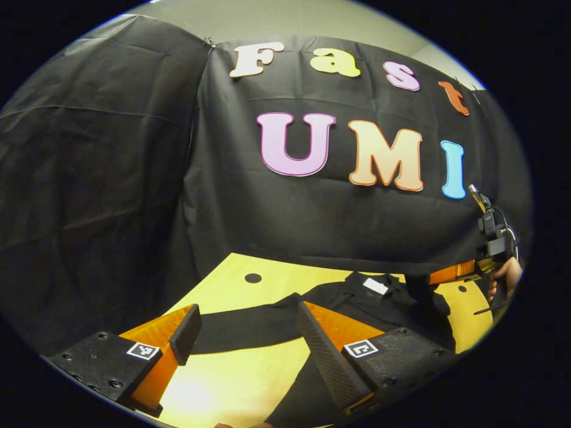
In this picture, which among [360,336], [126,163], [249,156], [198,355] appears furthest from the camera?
[249,156]

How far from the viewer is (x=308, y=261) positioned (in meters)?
0.787

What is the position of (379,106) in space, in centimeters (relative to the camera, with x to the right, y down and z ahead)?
(43.8, -51.4, 61.5)

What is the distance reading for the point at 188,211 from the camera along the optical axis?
0.802m

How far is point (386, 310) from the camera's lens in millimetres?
378

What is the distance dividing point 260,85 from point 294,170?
1.608ft

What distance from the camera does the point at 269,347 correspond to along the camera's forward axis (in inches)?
11.28

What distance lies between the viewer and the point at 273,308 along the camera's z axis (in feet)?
1.332

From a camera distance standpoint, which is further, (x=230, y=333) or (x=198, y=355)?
(x=230, y=333)

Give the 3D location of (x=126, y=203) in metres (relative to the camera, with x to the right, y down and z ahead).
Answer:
(-0.503, -0.043, 0.447)

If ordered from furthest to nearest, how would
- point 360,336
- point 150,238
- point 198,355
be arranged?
point 150,238 → point 198,355 → point 360,336

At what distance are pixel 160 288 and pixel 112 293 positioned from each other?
29.0 centimetres

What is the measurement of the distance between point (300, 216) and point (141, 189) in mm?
610

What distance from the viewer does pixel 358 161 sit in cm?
67.4

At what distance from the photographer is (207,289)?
45.0 cm

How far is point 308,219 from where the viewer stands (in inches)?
29.45

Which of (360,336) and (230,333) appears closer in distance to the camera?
(360,336)

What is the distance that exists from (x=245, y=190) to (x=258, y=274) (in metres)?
0.395

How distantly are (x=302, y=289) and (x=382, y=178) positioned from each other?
0.553 m

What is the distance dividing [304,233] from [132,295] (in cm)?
73.2

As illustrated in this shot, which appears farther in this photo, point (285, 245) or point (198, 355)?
point (285, 245)

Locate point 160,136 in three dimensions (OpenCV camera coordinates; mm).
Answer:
(-457, -346, 545)

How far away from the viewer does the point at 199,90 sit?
2.250 ft
